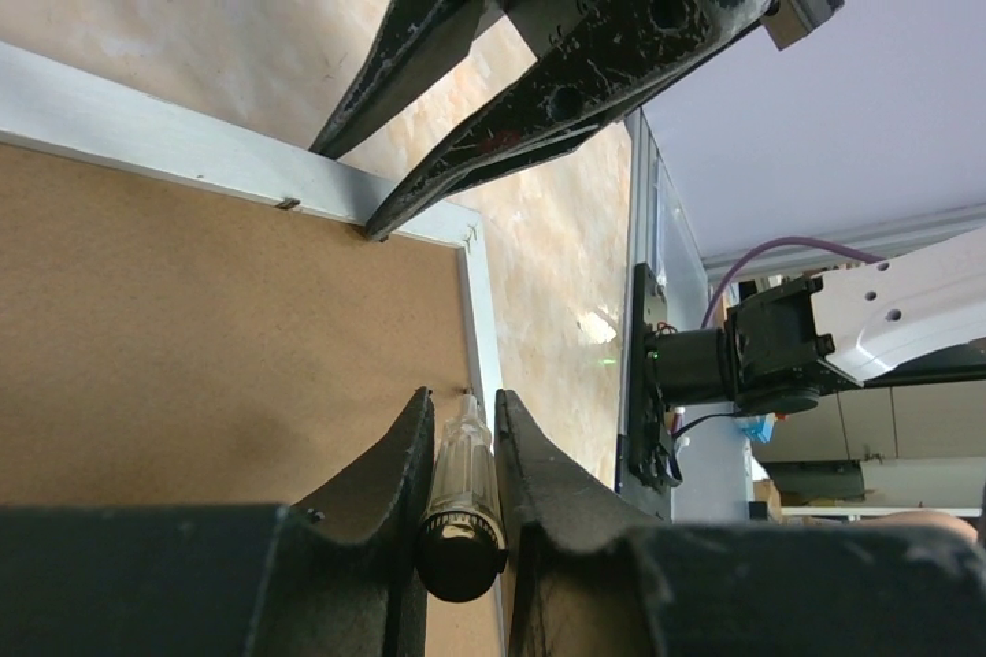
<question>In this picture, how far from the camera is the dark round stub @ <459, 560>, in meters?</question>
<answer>0.088 meters.</answer>
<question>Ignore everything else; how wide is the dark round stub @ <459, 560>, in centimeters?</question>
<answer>1.3 centimeters.</answer>
